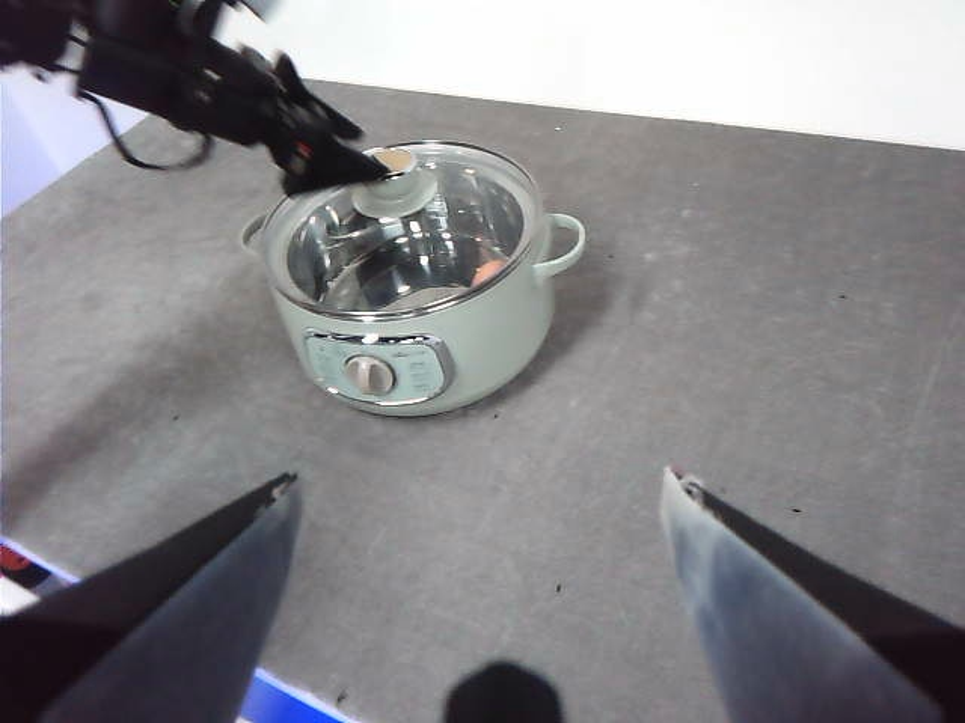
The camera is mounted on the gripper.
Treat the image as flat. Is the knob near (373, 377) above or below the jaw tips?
The knob near (373, 377) appears above the jaw tips in the image.
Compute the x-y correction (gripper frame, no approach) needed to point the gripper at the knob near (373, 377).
Go 9.4 centimetres left and 13.3 centimetres down.
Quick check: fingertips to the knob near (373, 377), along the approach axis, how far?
Roughly 37.5 centimetres ahead of the tips.
